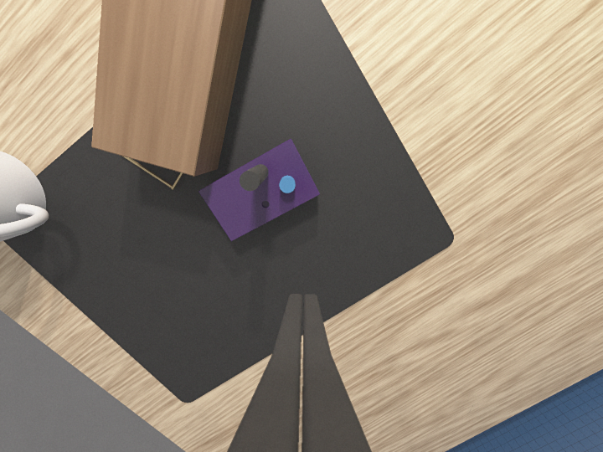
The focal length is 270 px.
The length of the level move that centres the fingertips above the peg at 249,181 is 6.3 centimeters.
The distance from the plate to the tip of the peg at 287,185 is 1.3 centimeters.
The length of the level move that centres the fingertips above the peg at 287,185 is 4.4 centimeters.
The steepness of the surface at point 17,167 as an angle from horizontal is 90 degrees.
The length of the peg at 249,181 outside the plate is 6.4 centimeters.
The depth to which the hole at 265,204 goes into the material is 0.5 centimeters.
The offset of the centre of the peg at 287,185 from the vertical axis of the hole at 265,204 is 2.9 centimeters.
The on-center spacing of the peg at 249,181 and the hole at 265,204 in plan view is 3.0 centimeters.
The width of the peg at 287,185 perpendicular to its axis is 1.4 centimeters.
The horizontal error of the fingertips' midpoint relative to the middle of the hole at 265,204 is 3.9 centimeters.
